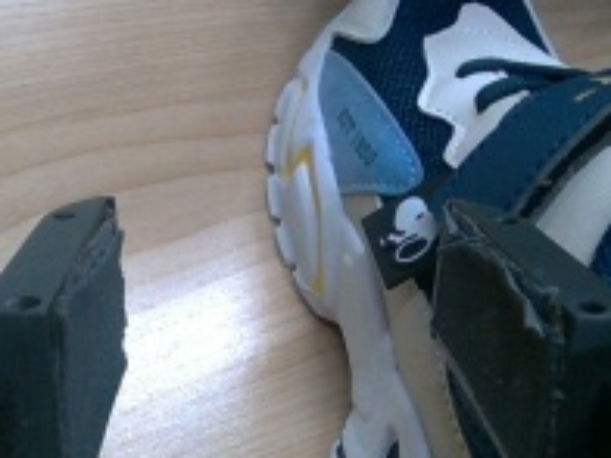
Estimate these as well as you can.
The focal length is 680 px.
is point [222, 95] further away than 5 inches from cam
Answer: yes
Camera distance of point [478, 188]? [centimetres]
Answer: Its depth is about 11.4 centimetres.
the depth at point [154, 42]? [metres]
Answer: 0.211 metres from the camera.
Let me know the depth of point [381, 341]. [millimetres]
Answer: Roughly 146 millimetres from the viewpoint.
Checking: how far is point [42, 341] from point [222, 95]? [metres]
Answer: They're about 0.150 metres apart.
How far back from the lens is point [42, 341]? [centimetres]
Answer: 7.2 centimetres or so.
